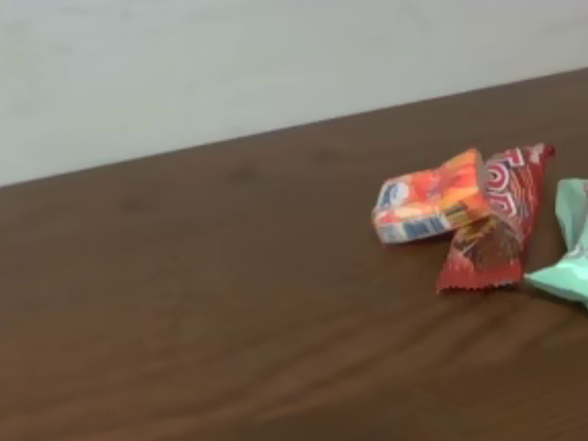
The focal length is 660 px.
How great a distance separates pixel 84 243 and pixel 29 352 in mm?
117

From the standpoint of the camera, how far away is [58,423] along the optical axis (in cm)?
33.1

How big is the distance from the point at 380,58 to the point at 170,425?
413 mm

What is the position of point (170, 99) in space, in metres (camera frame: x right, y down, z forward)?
(-0.109, -0.107, 0.581)

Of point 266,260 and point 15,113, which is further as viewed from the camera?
point 15,113

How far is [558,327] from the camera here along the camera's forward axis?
357 millimetres

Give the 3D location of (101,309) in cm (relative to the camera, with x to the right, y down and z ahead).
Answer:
(-12.1, 5.6, 41.0)

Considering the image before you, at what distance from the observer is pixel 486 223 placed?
0.413 meters

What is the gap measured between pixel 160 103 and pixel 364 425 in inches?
14.46

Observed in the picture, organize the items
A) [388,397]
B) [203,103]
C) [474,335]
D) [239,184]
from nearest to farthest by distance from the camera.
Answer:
[388,397] < [474,335] < [239,184] < [203,103]

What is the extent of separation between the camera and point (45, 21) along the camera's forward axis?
52.4 cm

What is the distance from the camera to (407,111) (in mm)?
635

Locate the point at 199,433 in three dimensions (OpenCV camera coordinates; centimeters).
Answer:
(-4.6, 10.3, 31.7)

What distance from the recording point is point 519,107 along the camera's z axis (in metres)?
0.617

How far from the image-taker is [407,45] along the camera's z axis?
2.038 ft

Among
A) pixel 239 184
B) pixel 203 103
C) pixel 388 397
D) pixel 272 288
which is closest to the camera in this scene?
pixel 388 397

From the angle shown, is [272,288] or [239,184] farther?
[239,184]

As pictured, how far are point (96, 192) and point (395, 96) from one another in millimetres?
293

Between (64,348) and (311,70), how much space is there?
0.341 meters

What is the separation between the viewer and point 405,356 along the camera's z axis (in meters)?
0.349

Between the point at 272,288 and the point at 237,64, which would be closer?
the point at 272,288

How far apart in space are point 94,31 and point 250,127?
6.31 inches

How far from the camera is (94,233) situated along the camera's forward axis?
1.616ft
